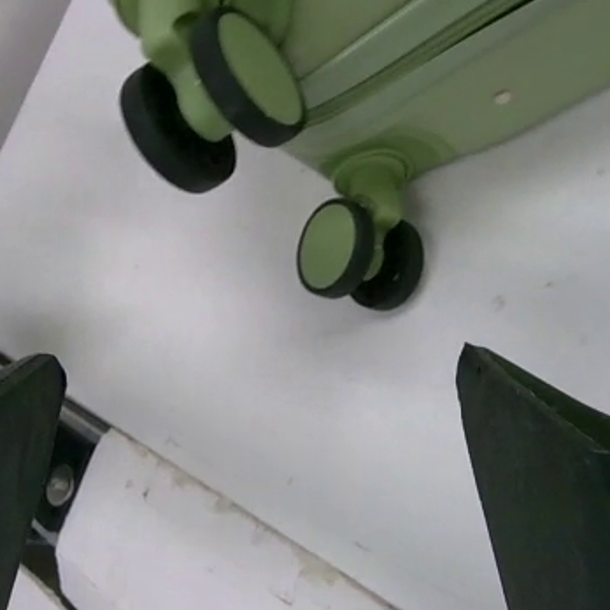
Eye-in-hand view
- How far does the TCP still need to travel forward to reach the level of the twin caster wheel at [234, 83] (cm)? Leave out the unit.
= 11.6
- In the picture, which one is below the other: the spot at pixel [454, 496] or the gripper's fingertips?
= the spot at pixel [454, 496]
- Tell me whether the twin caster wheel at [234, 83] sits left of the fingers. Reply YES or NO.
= YES
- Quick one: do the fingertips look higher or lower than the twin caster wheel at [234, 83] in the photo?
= lower
